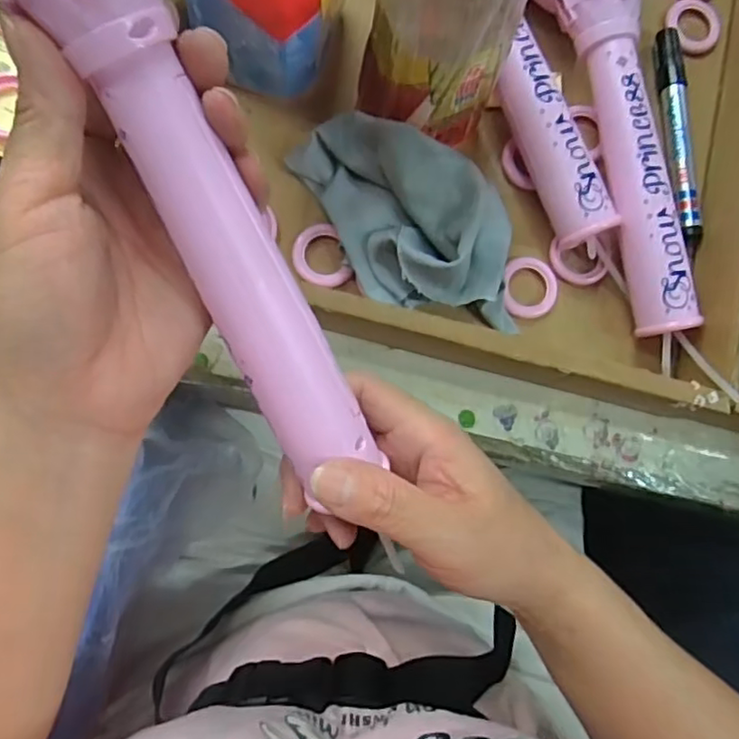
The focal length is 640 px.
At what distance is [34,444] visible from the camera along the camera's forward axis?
208 mm

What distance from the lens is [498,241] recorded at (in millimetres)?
359

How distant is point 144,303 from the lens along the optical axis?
222mm

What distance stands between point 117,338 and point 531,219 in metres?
0.272

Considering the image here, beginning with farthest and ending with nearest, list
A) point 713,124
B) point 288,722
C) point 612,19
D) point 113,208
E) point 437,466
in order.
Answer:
point 713,124
point 612,19
point 288,722
point 437,466
point 113,208

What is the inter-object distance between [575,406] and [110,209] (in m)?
0.284

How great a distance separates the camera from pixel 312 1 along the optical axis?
12.12 inches

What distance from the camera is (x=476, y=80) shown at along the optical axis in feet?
1.068

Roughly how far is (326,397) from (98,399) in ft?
0.260

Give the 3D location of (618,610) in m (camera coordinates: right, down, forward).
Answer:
(0.109, 0.105, 0.280)

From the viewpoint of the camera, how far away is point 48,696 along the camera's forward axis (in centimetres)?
25.8

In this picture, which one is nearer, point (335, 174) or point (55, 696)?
point (55, 696)

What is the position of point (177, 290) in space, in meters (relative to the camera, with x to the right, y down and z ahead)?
(-0.069, -0.028, 0.230)

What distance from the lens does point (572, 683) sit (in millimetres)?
293

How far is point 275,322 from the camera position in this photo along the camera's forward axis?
0.743 feet

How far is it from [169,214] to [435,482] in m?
0.142

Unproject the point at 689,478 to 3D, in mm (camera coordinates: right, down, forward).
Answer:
(197, 67, 395)

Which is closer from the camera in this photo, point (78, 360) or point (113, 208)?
point (78, 360)

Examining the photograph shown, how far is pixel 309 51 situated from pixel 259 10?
0.143 ft

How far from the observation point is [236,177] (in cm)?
21.0

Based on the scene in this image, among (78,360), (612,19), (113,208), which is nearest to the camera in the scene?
(78,360)

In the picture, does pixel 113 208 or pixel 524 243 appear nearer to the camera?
pixel 113 208

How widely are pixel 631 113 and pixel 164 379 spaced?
12.05 inches
